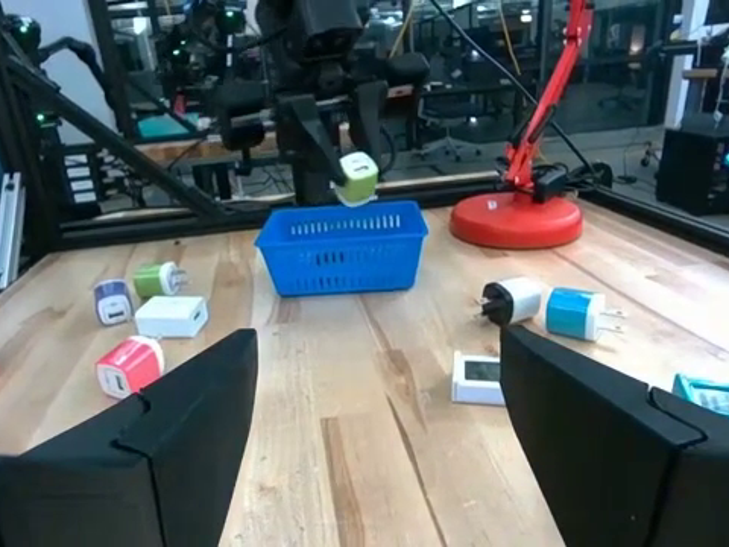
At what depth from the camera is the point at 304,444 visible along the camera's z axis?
0.919ft

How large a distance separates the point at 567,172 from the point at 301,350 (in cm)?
45.5

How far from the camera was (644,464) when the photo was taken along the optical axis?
0.215 ft

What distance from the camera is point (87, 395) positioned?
0.33 metres

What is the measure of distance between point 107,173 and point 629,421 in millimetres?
1907

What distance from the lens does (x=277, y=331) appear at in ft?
1.32

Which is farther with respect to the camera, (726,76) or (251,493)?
(726,76)

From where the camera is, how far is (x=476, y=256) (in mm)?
526

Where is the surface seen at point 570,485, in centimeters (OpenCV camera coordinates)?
(3.4, 3.5, 8.2)

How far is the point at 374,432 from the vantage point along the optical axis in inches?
11.26

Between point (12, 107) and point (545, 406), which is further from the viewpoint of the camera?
point (12, 107)

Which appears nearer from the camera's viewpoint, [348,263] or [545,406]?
[545,406]

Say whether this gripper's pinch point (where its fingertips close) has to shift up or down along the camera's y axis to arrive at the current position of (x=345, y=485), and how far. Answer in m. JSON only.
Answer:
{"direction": "down", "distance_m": 0.090}

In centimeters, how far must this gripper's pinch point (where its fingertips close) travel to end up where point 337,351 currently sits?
26.3

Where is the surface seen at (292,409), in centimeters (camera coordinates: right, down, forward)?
(-4.6, 8.5, 30.9)

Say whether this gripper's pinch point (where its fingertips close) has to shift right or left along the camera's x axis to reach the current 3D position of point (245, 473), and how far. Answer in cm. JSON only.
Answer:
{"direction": "left", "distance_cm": 6.9}

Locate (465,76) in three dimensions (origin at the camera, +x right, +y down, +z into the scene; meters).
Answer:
(0.829, -1.624, 4.091)

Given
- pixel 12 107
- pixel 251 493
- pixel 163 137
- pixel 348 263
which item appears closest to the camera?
pixel 251 493

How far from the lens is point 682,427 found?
0.212 feet

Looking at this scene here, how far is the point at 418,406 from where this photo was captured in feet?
1.00

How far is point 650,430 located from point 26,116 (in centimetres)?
70.4

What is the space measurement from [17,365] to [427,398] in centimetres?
31.6

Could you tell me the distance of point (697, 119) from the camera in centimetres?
318.2

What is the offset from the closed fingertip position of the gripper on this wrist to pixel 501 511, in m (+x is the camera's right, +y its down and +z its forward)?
(0.058, 0.093, 0.122)

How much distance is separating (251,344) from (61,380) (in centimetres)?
32.6

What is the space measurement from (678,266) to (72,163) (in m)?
1.78

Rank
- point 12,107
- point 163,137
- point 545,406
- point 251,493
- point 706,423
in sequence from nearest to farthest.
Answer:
point 706,423 < point 545,406 < point 251,493 < point 12,107 < point 163,137
